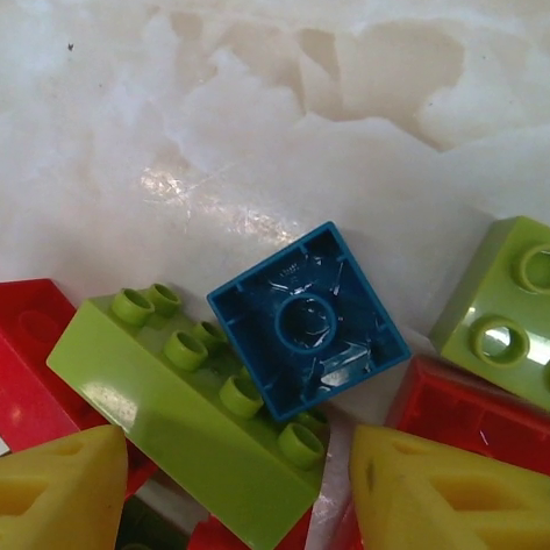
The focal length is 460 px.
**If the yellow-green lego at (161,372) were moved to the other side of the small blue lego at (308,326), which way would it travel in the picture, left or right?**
Right

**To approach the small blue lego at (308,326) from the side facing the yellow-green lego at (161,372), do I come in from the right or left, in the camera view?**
Left

